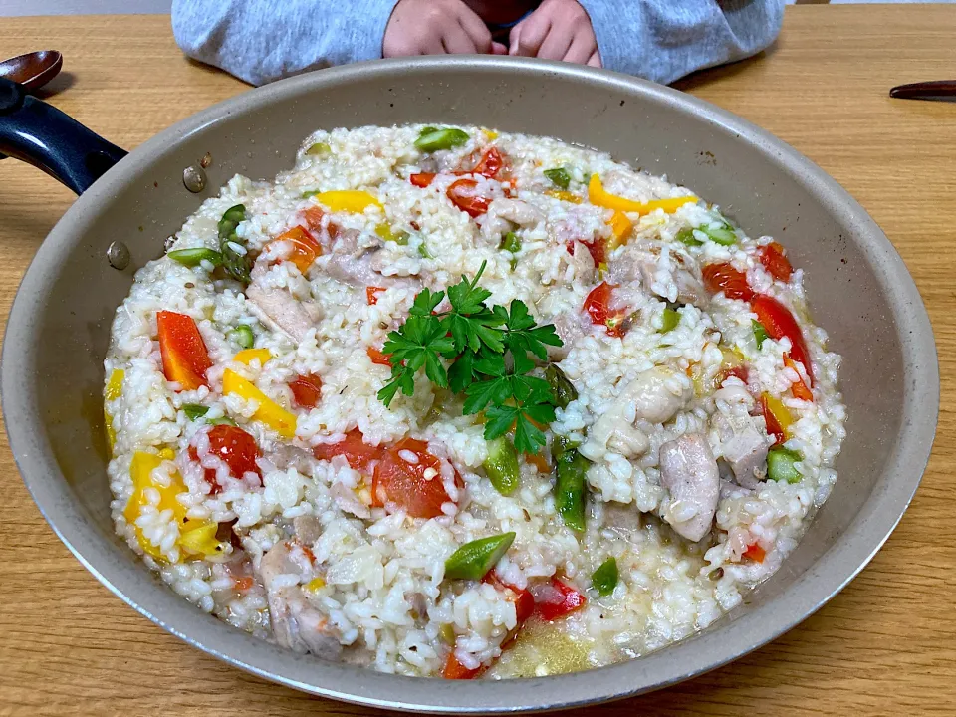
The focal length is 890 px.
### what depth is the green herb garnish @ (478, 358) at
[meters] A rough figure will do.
Roughly 0.27 meters

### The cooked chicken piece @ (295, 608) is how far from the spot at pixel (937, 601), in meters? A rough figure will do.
Roughly 0.19 meters

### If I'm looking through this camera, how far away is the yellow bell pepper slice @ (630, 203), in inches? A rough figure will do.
Roughly 14 inches

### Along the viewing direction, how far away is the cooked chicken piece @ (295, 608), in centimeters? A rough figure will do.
Roughly 24 centimeters

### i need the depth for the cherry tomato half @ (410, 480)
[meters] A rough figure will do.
Roughly 0.26 meters

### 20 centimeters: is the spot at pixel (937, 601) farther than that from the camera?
Yes

